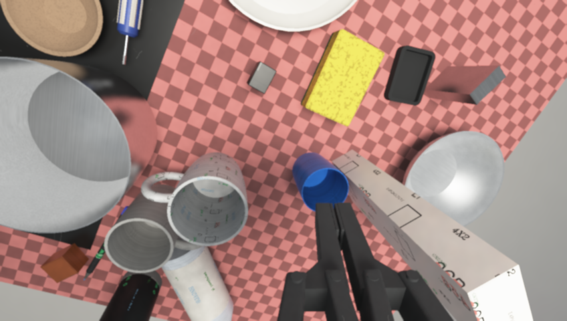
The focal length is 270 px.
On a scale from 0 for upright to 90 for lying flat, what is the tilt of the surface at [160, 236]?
roughly 0 deg
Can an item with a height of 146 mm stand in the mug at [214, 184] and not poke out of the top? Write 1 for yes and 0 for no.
0
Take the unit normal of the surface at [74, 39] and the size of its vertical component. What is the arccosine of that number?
roughly 41 deg
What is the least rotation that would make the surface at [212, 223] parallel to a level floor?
roughly 88 deg
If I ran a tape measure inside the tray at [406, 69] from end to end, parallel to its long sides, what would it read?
roughly 62 mm
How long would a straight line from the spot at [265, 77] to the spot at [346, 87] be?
roughly 106 mm
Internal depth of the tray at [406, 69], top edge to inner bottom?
roughly 8 mm
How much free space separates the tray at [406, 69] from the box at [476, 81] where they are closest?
roughly 7 mm
